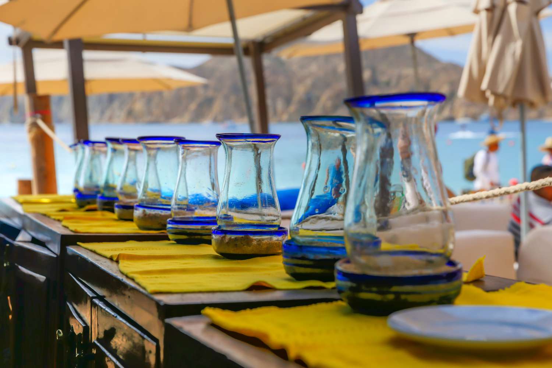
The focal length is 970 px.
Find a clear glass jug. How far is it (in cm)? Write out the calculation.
Location: (398, 187)
Edge pixels: (393, 95), (401, 275)
Span in pixels = √((401 − 393)² + (275 − 95)²) = 180 px
Real span ≈ 24.2 cm
Distance = focal length × real span / span in pixels = 970 × 24.2 / 180 = 130.4 cm
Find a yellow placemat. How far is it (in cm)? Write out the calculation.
Location: (196, 268)
Edge pixels: (79, 244), (333, 286)
Span in pixels = √((333 − 79)² + (286 − 244)²) = 257 px
Real span ≈ 38.6 cm
Distance = focal length × real span / span in pixels = 970 × 38.6 / 257 = 145.7 cm
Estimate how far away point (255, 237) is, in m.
1.503
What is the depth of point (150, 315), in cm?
135.0
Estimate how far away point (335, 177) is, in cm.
141.3
